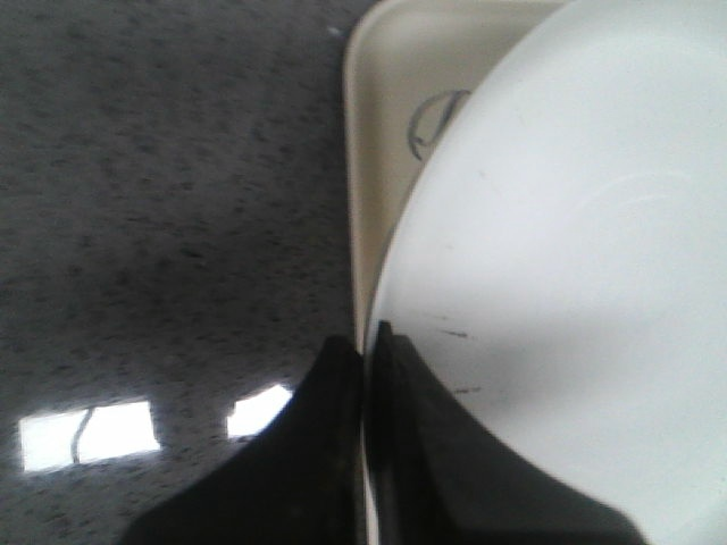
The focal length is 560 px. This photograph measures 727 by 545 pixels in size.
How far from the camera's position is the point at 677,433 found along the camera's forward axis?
159 mm

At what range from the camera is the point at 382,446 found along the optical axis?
100 millimetres

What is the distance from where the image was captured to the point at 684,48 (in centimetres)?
13.1

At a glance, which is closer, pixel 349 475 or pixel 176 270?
pixel 349 475

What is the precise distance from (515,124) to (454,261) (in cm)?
3.3

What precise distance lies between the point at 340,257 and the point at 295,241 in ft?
0.059

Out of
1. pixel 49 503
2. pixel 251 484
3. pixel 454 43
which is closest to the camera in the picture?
pixel 251 484

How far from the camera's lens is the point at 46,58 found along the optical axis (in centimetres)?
19.3

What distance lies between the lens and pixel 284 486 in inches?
2.58

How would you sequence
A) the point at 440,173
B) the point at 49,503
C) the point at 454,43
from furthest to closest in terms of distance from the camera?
the point at 454,43 → the point at 49,503 → the point at 440,173

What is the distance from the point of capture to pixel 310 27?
21.6cm

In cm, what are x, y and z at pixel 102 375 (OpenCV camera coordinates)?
(-9.0, 4.4, 19.2)

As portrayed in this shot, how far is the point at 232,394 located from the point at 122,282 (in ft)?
0.182

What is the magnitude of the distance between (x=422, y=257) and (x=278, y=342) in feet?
0.326

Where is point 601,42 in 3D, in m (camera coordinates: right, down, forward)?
(0.052, -0.045, 0.123)

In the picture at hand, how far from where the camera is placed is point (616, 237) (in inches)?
5.45

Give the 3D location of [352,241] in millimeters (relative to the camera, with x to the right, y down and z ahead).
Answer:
(-4, -2, 210)

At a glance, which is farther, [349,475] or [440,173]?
[440,173]

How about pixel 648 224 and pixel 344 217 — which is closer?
pixel 648 224

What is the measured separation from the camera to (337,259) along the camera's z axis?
214mm

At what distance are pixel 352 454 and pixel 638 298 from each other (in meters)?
0.095

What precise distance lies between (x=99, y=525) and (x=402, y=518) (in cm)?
15.8

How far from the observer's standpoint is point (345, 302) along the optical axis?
215mm
